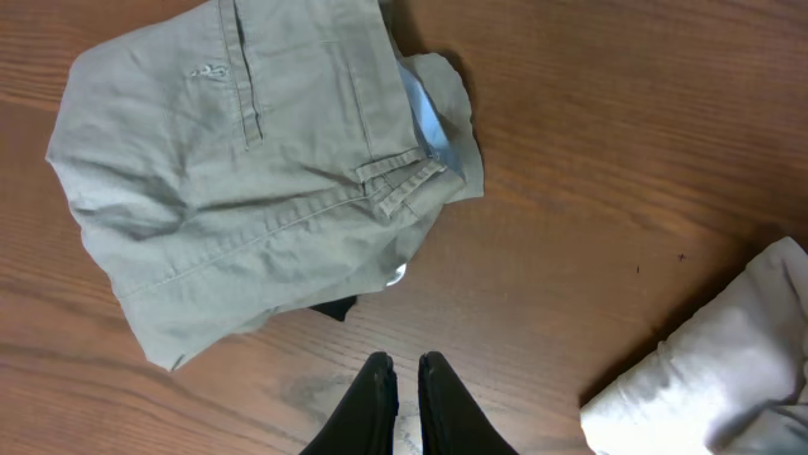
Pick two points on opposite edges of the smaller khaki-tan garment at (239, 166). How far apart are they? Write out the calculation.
Physical size ≈ 28.6 cm
Endpoints: (82, 229), (459, 80)
Apparent size = √((459 - 82)² + (229 - 80)²) = 405 px
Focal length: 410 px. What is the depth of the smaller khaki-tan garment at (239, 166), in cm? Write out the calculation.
Distance = focal length × physical size / apparent size = 410 × 28.6 / 405 = 29.0 cm
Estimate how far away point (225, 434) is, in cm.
38.9
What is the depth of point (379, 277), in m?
0.320
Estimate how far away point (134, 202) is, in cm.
25.8
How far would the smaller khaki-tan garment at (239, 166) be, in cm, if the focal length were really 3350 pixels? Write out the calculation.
Distance = focal length × physical size / apparent size = 3350 × 28.6 / 405 = 236.6 cm
